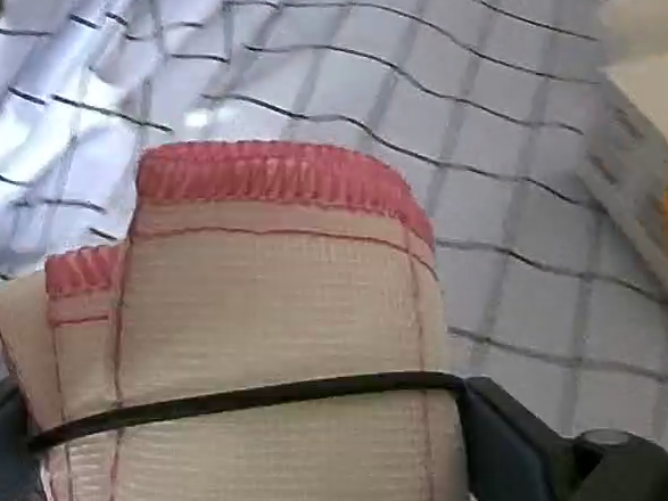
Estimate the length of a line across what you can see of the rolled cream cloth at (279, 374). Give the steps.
Real span ≈ 6.4 cm
Opposite edges: (27, 413), (448, 348)
Span in pixels = sqrt((448 - 27)^2 + (413 - 348)^2) = 426 px
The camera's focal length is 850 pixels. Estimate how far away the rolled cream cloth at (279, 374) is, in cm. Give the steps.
Depth = focal length * real span / span in pixels = 850 * 6.4 / 426 = 12.8 cm
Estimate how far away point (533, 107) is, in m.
0.33
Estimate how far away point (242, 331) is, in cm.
12.3
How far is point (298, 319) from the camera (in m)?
0.12
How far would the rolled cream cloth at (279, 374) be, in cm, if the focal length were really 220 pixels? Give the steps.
Depth = focal length * real span / span in pixels = 220 * 6.4 / 426 = 3.3 cm
